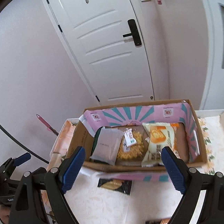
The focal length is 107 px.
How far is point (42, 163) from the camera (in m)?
0.631
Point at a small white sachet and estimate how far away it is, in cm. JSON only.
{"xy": [129, 137], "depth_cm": 29.1}
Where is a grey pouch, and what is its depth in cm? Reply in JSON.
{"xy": [107, 144], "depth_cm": 27.9}
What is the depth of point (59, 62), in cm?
83.9
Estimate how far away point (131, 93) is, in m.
1.304
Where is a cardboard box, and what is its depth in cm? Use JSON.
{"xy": [201, 139], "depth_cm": 16.7}
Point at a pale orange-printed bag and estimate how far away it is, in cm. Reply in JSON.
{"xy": [159, 139], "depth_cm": 24.0}
